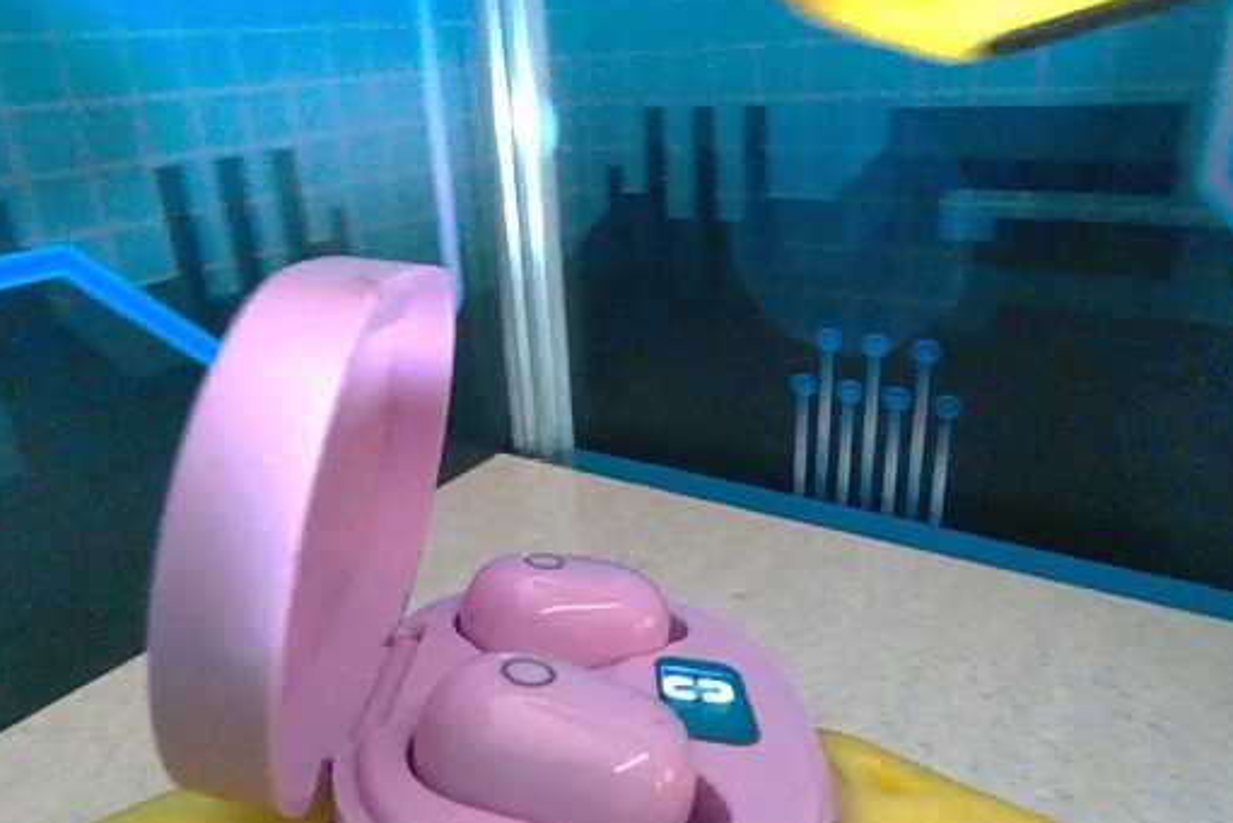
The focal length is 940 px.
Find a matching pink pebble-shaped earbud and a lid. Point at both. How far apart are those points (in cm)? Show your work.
Matching pink pebble-shaped earbud: pixel (527, 737), depth ~ 6.6 cm
Lid: pixel (312, 447), depth ~ 5.2 cm
Offset in the image plane ~ 2.3 cm
Depth offset = 6.6 - 5.2 = 1.4 cm
Total distance = sqrt(offset in the image plane**2 + depth offset**2) = sqrt(2.3**2 + 1.4**2) = 2.7 cm
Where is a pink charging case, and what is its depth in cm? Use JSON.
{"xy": [285, 544], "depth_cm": 5.1}
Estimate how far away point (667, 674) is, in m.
0.087
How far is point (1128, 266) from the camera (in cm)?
57.4
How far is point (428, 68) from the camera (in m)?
0.719
